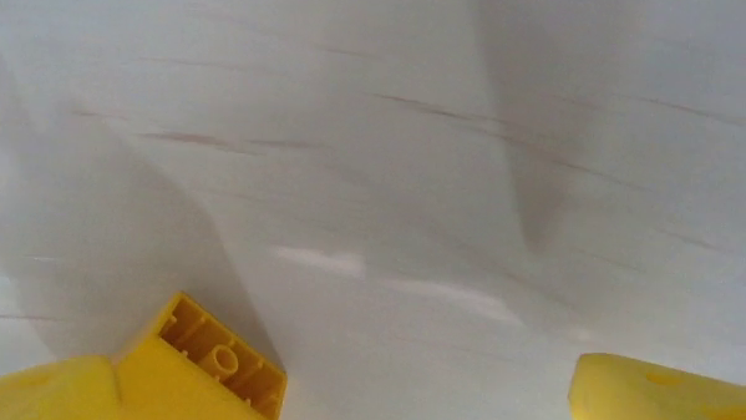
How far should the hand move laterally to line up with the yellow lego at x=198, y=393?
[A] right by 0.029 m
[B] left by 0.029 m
[B]
